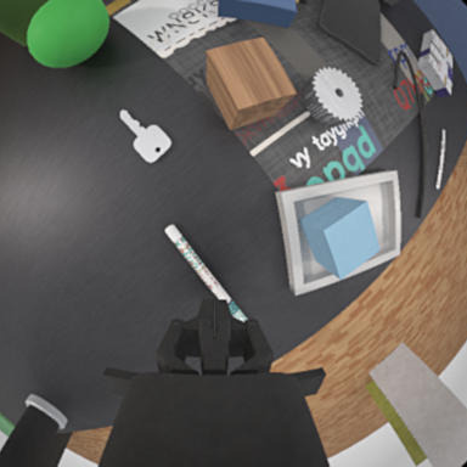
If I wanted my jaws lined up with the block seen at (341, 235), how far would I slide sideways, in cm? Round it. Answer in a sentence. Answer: The lateral offset of the block seen at (341, 235) from the gripper fingertips is 7cm to the right.
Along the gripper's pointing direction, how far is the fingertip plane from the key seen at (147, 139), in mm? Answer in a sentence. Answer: The fingertips would draw even with the key seen at (147, 139) after a forward move of 16mm.
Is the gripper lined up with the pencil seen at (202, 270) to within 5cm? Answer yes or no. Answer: yes
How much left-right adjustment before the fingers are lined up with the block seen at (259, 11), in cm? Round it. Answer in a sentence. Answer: Taken left-right from the claw, the block seen at (259, 11) is located 3cm to the right.
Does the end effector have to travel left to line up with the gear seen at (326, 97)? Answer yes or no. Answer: no
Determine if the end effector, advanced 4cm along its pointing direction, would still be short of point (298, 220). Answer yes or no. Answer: no
